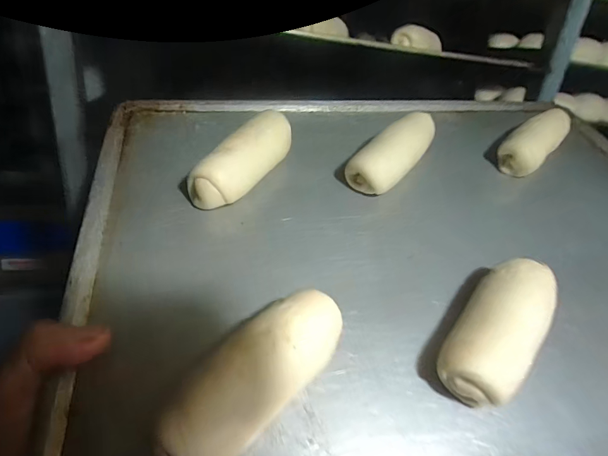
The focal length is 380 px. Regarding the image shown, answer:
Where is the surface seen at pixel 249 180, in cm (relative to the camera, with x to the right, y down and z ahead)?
(-3.8, -3.3, 26.3)

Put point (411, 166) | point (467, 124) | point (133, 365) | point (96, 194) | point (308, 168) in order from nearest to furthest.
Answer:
1. point (133, 365)
2. point (96, 194)
3. point (411, 166)
4. point (308, 168)
5. point (467, 124)

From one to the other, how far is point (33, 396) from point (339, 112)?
0.997ft

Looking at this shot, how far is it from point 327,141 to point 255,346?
9.07 inches

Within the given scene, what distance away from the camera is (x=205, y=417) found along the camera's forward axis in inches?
5.67

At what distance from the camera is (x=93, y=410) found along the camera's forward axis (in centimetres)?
16.8

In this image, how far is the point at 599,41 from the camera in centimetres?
55.2

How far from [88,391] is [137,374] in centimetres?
2.2

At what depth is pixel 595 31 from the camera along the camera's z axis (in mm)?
543

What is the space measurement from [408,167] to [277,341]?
0.602 ft

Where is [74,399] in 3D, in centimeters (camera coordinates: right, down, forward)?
(-10.5, 7.8, 17.2)

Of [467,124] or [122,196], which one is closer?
[122,196]

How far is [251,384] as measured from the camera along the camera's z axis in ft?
0.503

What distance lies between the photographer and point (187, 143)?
300mm

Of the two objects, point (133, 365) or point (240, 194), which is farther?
point (240, 194)

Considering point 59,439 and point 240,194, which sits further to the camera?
point 240,194

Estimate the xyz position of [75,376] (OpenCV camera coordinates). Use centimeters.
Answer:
(-10.8, 7.0, 17.8)

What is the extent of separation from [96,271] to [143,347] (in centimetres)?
5.9

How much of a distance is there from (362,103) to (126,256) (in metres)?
0.254

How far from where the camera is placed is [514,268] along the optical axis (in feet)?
0.702

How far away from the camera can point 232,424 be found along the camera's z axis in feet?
0.482

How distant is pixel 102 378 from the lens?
177mm

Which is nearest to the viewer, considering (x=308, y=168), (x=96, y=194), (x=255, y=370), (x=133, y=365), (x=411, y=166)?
(x=255, y=370)
